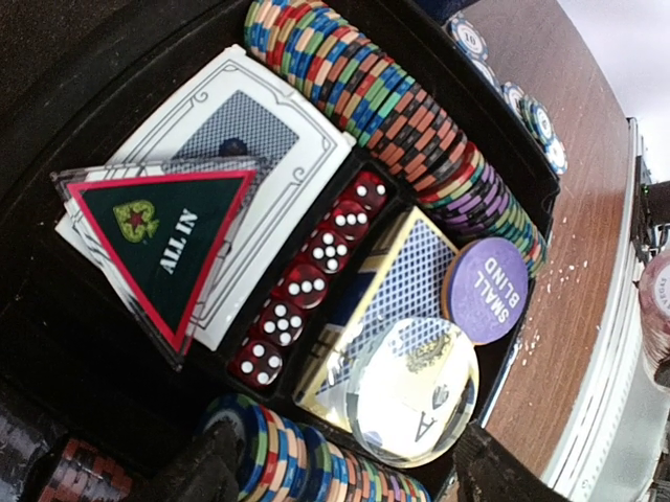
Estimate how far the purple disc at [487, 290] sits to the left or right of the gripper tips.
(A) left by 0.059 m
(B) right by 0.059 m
(B) right by 0.059 m
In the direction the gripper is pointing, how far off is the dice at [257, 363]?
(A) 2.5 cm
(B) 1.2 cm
(A) 2.5 cm
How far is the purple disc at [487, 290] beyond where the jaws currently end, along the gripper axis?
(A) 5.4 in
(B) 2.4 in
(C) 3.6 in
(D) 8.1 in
(B) 2.4 in
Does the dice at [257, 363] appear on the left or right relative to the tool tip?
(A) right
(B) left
(B) left
